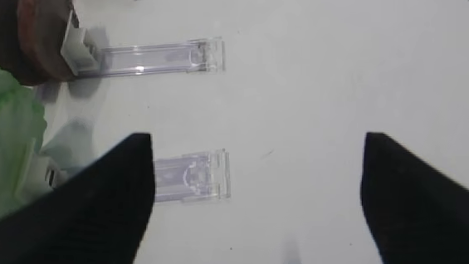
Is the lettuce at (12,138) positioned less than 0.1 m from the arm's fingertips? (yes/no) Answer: No
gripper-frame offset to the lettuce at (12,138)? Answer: Left: 0.143 m, down: 0.053 m, forward: 0.104 m
